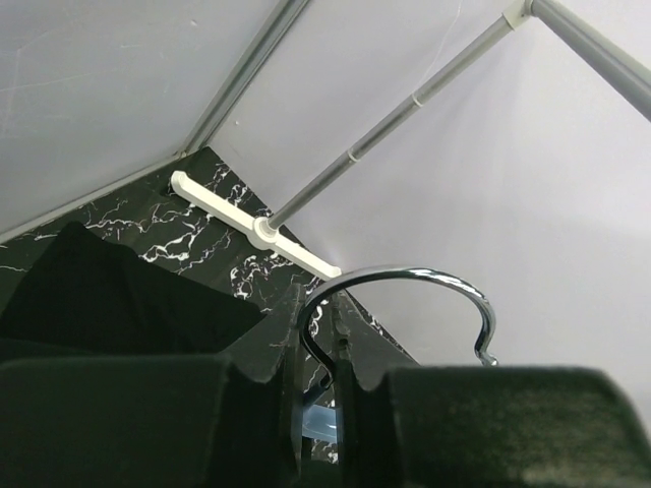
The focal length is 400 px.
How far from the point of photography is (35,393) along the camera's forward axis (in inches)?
1.28

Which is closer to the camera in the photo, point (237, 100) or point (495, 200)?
point (495, 200)

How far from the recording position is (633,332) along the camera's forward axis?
26.66 inches

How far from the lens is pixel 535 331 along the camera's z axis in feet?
2.44

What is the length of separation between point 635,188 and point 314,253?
0.55 m

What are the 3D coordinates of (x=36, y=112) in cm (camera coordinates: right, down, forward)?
(-27.9, -13.0, 37.6)

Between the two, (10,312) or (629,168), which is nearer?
(10,312)

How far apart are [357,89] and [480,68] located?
0.612 feet

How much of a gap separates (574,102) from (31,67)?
0.63m

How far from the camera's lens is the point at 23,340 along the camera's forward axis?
41.2cm

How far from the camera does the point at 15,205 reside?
46.4 cm

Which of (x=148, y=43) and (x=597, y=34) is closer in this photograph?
(x=597, y=34)

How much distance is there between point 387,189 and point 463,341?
0.36 meters

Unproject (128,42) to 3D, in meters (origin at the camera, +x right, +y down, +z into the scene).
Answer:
(-0.202, -0.210, 0.400)

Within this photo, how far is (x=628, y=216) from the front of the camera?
0.59 m

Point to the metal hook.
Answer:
(407, 277)

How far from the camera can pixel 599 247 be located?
627 millimetres

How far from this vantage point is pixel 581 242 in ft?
2.08
